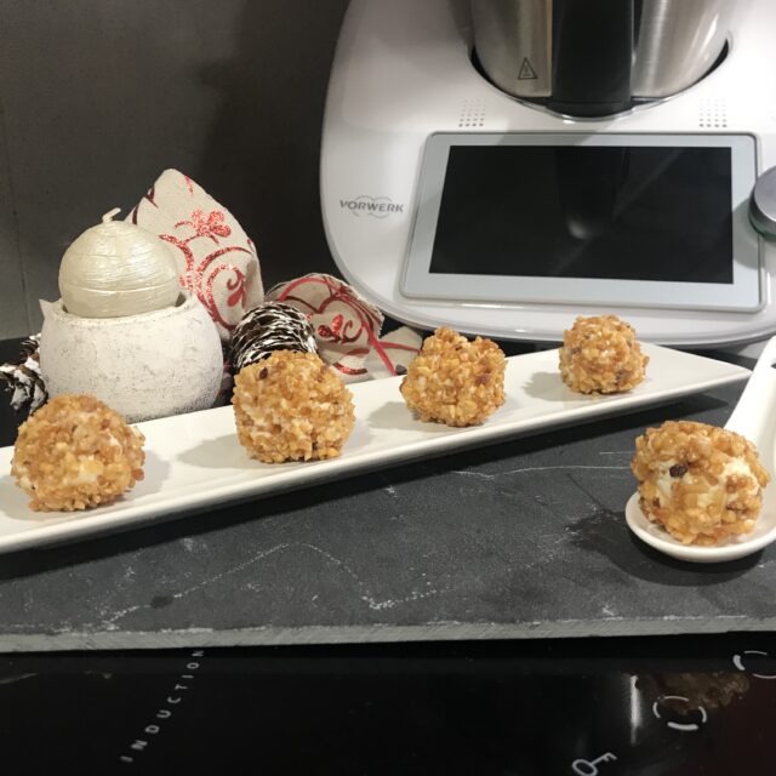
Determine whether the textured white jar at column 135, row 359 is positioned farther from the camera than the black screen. No.
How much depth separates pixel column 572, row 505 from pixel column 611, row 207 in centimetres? 17.6
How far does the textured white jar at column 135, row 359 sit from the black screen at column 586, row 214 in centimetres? 26.2
